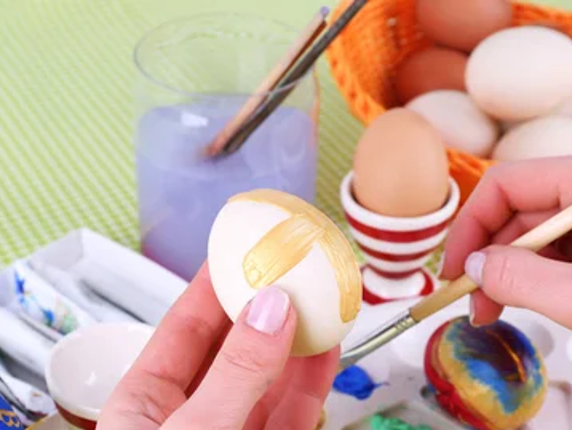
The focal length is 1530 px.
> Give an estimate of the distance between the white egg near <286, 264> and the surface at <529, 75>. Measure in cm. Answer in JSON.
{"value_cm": 24.0}
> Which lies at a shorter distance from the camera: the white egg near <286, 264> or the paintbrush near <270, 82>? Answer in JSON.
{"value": "white egg"}
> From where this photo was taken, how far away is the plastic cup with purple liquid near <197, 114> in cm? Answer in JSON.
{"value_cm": 64.2}
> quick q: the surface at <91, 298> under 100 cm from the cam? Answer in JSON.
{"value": true}
